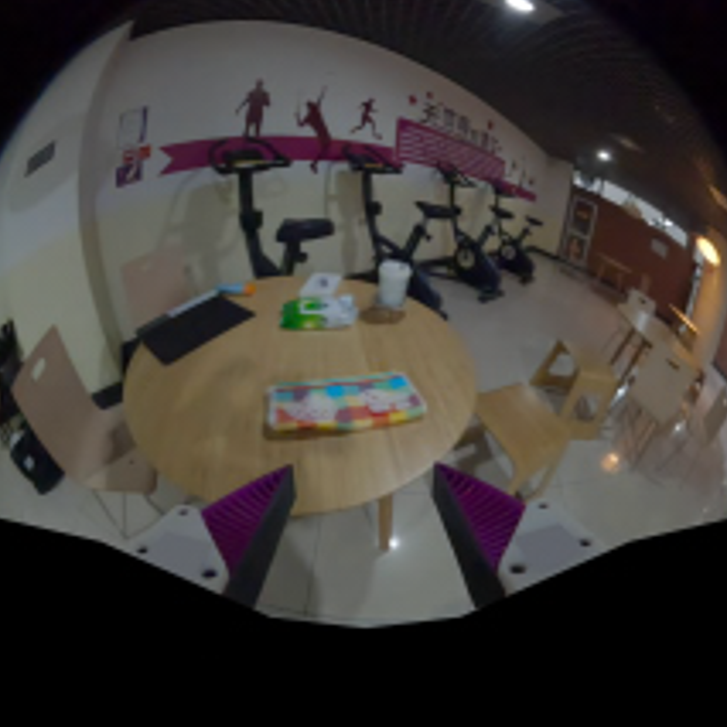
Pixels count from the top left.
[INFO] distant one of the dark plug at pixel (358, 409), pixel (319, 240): Not in the image
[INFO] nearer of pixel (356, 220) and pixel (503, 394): pixel (503, 394)
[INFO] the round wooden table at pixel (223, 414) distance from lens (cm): 52
